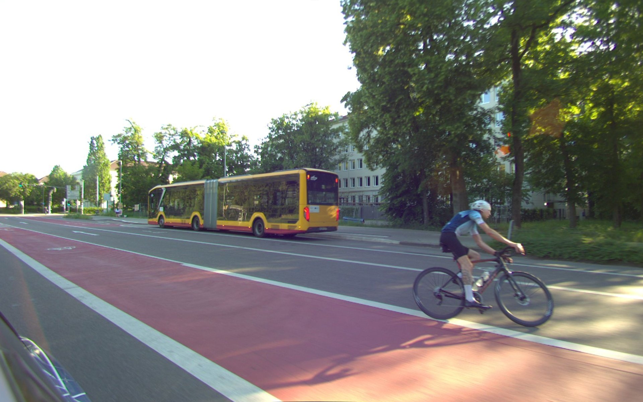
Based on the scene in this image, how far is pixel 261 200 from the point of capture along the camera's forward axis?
68.9ft

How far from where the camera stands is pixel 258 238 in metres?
17.0

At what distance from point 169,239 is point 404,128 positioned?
1215 centimetres

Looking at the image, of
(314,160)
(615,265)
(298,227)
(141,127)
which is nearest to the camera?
(615,265)

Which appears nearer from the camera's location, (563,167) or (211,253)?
(211,253)

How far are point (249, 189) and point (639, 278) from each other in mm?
15052

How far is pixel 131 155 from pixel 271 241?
54.7 meters

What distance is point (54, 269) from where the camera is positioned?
795cm

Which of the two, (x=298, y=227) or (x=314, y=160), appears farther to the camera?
(x=314, y=160)

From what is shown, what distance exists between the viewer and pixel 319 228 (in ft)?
50.8

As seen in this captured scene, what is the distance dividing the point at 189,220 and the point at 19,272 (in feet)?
47.9

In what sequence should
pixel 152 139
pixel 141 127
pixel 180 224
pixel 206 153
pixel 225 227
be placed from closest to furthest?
pixel 225 227 → pixel 180 224 → pixel 206 153 → pixel 141 127 → pixel 152 139

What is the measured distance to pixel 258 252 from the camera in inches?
441

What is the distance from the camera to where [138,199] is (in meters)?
53.1

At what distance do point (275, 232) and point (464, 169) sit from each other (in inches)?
373

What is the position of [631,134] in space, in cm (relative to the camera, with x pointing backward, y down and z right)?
(-2187, -415, 2063)

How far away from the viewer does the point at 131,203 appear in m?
60.9

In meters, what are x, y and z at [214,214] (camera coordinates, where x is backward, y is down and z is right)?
(-20.20, 0.88, -6.17)

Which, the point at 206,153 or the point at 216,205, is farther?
the point at 206,153

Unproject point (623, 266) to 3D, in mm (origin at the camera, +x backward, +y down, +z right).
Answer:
(-9534, 1835, 8749)

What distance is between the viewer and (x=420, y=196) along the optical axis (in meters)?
21.9

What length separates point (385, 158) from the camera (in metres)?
22.9

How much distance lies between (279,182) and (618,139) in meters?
24.5
